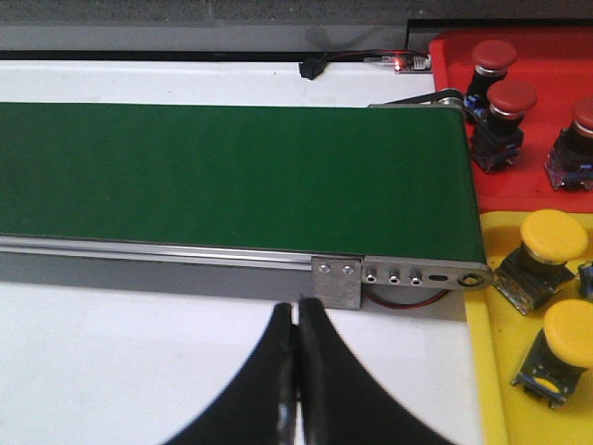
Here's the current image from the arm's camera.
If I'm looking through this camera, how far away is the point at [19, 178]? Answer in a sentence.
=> The point at [19, 178] lies at roughly 37 cm from the camera.
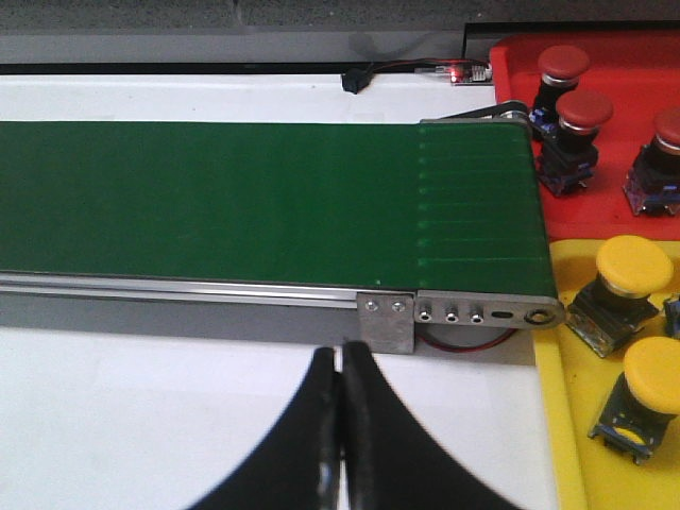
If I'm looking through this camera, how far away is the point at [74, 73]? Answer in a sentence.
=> The point at [74, 73] lies at roughly 61 cm from the camera.
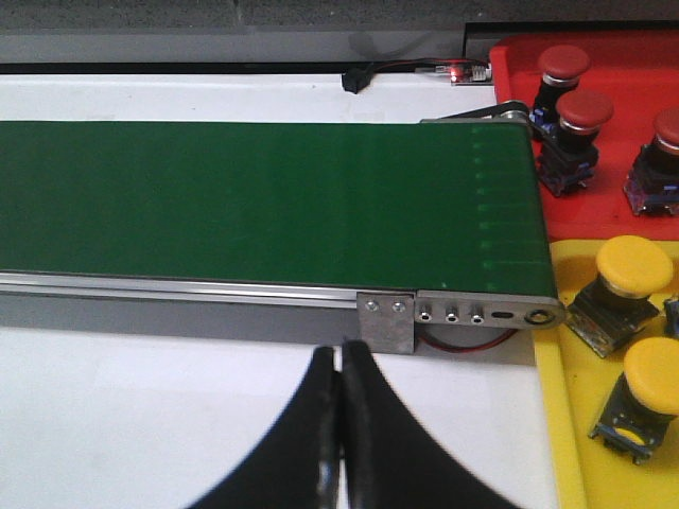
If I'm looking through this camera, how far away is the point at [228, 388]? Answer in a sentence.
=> The point at [228, 388] lies at roughly 35 cm from the camera.
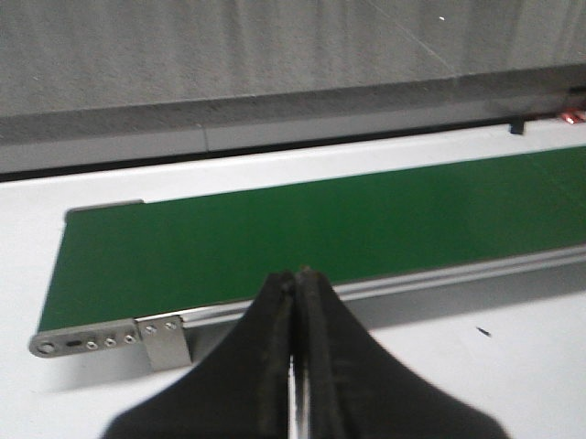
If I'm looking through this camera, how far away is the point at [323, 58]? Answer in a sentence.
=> The point at [323, 58] lies at roughly 64 cm from the camera.
